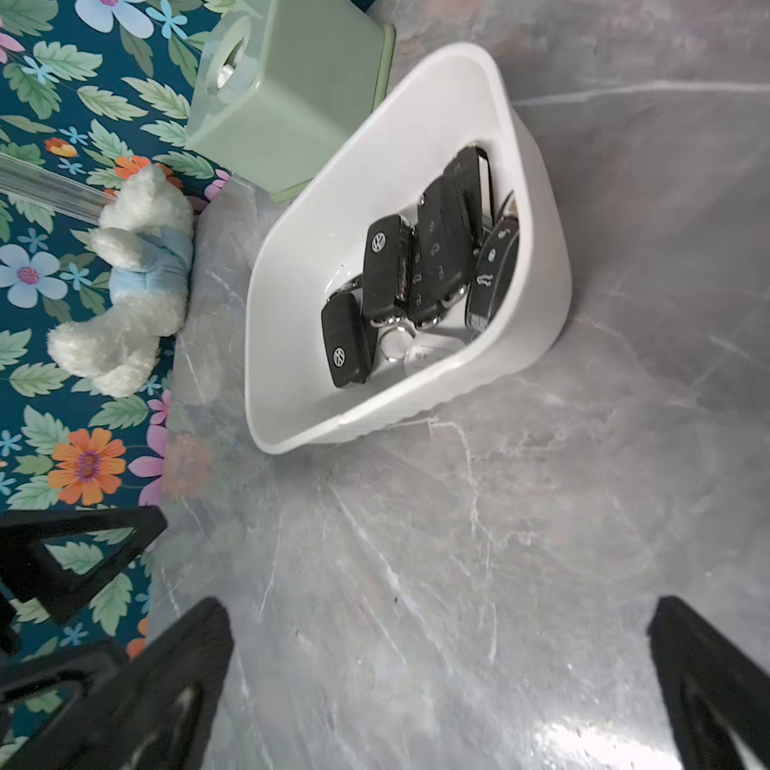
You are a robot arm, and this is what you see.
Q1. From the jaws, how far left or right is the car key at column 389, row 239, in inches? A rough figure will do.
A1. left 1

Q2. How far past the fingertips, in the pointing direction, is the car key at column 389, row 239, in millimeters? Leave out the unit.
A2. 227

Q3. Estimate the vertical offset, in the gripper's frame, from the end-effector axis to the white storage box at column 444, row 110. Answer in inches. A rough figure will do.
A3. up 4

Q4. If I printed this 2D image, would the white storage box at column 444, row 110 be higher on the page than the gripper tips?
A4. yes

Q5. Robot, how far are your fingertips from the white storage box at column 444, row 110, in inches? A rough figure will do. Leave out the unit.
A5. 10

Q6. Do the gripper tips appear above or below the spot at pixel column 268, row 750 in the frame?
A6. above

